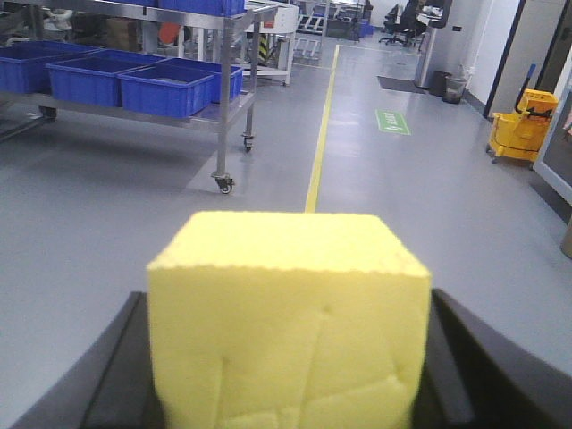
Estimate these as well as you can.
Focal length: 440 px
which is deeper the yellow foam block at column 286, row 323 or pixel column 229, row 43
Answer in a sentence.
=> The more distant is pixel column 229, row 43.
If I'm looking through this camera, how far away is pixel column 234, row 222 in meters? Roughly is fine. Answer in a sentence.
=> It's 0.1 m away.
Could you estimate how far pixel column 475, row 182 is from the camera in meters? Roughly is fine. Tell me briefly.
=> Estimated at 2.9 m.
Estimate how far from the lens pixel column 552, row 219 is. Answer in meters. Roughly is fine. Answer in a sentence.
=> That's 2.5 m.
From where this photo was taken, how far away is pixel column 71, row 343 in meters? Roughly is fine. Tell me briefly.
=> 1.4 m, roughly.
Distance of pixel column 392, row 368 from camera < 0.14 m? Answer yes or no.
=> yes
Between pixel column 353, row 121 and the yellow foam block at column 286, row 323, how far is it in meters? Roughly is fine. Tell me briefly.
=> Around 3.8 m, point to point.
